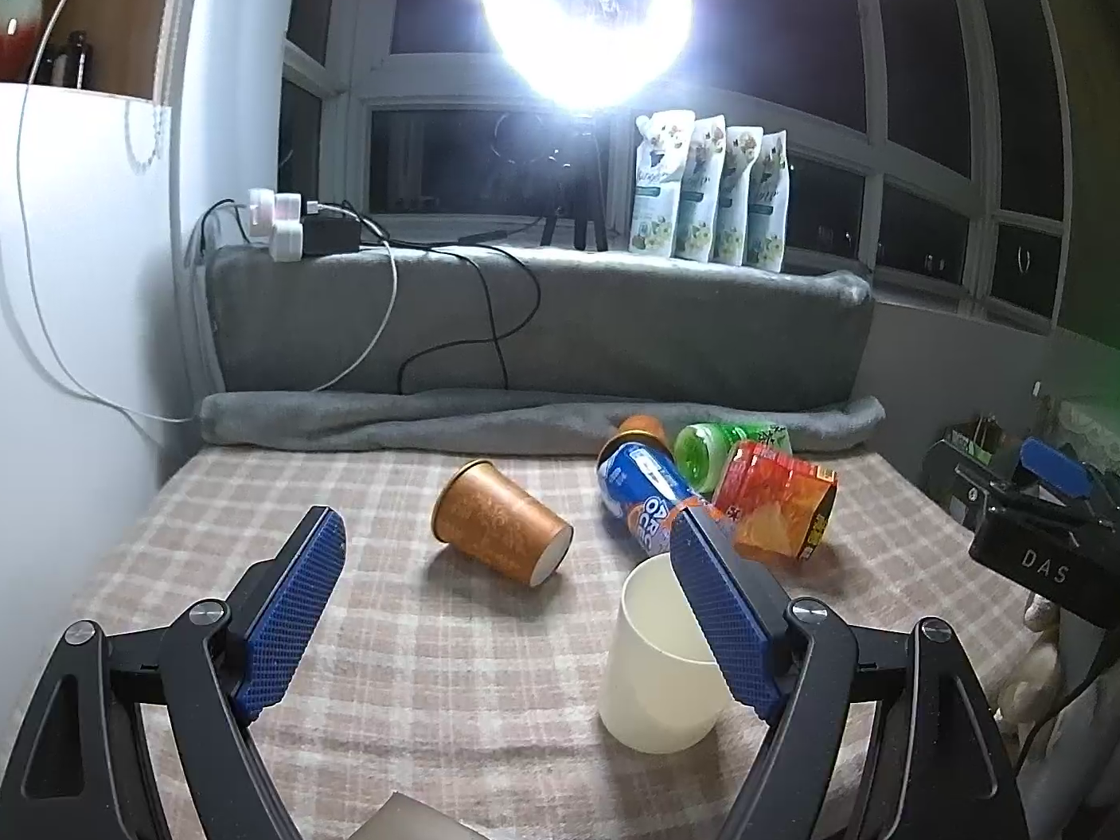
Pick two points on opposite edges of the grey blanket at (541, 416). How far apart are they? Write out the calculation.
Physical size ~ 6.9 cm
Endpoints: (541, 454), (542, 392)
Size in pixels = sqrt((542 - 541)**2 + (454 - 392)**2) = 62 px
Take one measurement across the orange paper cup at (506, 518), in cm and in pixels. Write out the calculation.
Physical size ~ 5.9 cm
Endpoints: (476, 558), (527, 493)
Size in pixels = sqrt((527 - 476)**2 + (558 - 493)**2) = 83 px
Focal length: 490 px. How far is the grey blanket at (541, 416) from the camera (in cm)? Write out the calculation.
Distance = focal length * physical size / size in pixels = 490 * 6.9 / 62 = 54.5 cm
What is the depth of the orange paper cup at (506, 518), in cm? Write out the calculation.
Distance = focal length * physical size / size in pixels = 490 * 5.9 / 83 = 34.8 cm
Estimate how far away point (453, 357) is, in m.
0.526
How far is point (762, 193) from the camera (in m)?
0.655
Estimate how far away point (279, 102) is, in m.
0.677
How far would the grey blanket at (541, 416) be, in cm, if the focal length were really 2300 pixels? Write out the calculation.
Distance = focal length * physical size / size in pixels = 2300 * 6.9 / 62 = 256.0 cm
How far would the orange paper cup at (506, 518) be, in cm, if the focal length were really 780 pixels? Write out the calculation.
Distance = focal length * physical size / size in pixels = 780 * 5.9 / 83 = 55.4 cm
